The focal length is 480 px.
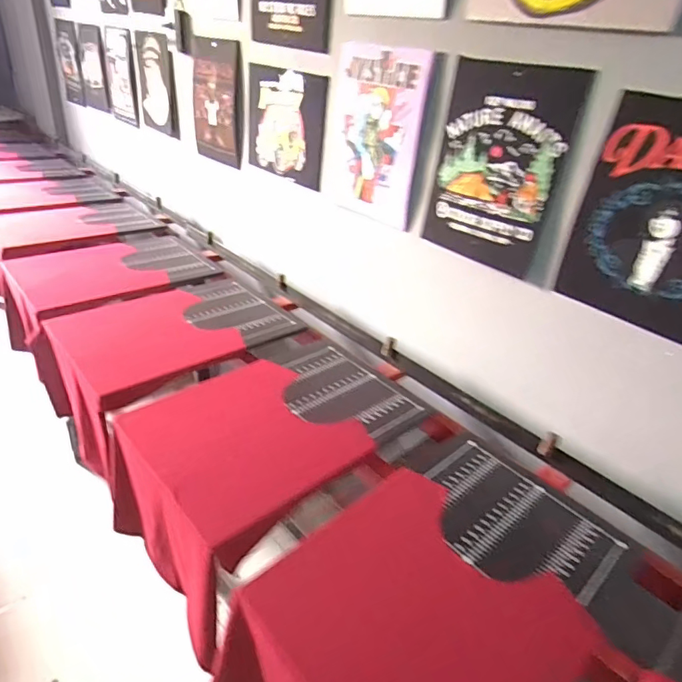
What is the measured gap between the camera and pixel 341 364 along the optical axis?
4.296 feet

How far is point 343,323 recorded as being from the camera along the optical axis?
1.51 m

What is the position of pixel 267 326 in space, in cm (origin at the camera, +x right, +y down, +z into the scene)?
(-22.7, -4.4, 148.1)

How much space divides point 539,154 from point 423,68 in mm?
374

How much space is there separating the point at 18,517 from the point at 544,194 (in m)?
2.20

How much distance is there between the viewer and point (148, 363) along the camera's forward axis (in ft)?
4.08

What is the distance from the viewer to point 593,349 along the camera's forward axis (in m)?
1.15

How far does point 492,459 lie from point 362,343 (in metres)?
0.55

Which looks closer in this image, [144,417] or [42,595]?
[144,417]

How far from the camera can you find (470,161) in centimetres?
112.4

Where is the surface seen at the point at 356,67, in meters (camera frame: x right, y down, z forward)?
(0.043, -0.745, 1.307)

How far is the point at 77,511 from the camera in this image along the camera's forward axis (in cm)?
196.1

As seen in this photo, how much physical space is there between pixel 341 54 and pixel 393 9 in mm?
220

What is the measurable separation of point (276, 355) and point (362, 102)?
2.581 ft

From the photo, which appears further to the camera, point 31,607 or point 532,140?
point 31,607

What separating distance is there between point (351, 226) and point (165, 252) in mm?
839

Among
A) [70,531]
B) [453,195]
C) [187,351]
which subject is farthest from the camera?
[70,531]

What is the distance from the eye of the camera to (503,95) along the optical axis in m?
1.03

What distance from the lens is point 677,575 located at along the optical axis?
895mm

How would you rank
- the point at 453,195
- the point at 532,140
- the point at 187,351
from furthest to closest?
the point at 187,351 → the point at 453,195 → the point at 532,140

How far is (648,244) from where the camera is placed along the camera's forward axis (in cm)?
90.5

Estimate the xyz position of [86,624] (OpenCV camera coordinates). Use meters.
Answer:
(-0.823, 0.918, 1.552)
